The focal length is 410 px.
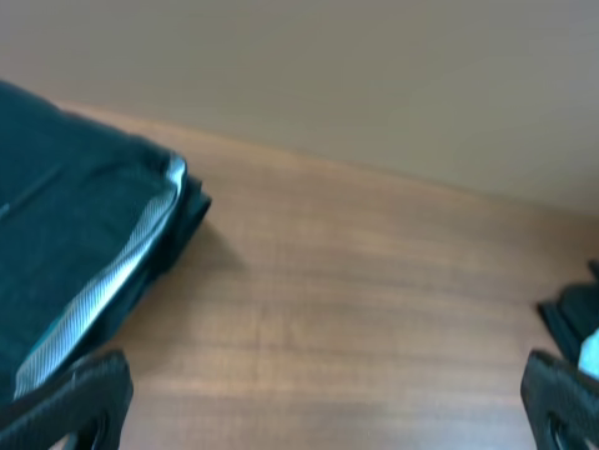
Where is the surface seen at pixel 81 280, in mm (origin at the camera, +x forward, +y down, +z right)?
(316, 42, -163)

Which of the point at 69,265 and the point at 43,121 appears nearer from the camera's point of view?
the point at 69,265

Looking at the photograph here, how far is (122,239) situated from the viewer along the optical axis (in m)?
0.344

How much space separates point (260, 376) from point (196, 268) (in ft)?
0.475

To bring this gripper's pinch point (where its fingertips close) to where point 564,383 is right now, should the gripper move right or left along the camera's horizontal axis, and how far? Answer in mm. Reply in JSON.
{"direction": "right", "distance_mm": 46}

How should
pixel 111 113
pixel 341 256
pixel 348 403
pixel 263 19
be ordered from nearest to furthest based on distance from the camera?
pixel 348 403, pixel 263 19, pixel 341 256, pixel 111 113

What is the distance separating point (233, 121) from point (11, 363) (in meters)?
0.423

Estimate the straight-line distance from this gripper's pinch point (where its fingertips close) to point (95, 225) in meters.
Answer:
0.304

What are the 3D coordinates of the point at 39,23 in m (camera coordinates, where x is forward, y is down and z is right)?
(0.498, -0.238, -0.305)

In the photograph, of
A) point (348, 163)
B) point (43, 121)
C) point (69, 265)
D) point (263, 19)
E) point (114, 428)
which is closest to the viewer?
point (114, 428)

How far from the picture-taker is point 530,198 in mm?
744

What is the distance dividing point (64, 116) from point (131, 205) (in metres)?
0.109

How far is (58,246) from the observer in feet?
1.070

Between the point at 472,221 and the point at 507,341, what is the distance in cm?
21.7

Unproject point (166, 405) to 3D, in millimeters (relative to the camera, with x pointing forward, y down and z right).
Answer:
(384, 168, -123)

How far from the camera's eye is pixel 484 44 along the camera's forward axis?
0.504 m

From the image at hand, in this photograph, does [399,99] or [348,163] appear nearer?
[399,99]

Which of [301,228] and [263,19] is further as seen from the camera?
[301,228]

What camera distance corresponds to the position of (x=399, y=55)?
519mm

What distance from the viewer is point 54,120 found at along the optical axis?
0.373 m

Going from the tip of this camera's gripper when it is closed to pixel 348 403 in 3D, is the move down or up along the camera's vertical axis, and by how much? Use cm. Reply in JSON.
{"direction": "down", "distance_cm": 15.7}

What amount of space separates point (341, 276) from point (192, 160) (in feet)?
0.865

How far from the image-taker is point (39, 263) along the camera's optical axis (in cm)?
31.3

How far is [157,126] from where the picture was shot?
0.602m

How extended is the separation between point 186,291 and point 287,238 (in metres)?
0.149

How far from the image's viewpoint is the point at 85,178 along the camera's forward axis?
363 millimetres

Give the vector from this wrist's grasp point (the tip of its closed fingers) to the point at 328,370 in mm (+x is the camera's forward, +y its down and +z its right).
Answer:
(351, 127, 27)
